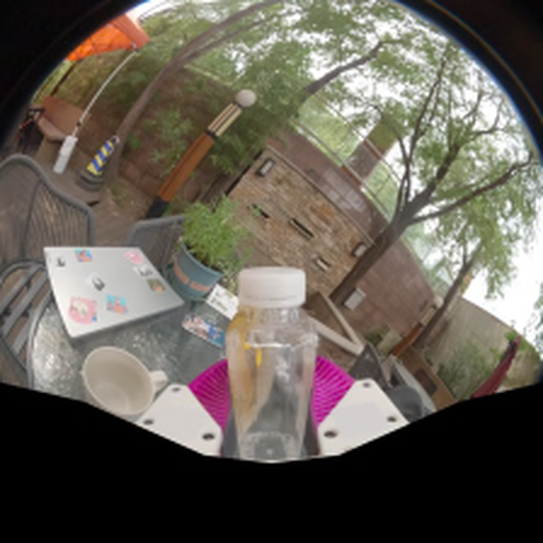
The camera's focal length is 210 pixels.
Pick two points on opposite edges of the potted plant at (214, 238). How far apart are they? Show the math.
Physical size ≈ 27.1 cm
Edge pixels: (201, 297), (224, 200)
Size in pixels = √((224 − 201)² + (297 − 200)²) = 100 px
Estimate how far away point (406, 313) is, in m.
4.50
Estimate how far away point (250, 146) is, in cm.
241.0
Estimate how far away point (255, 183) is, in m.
3.06
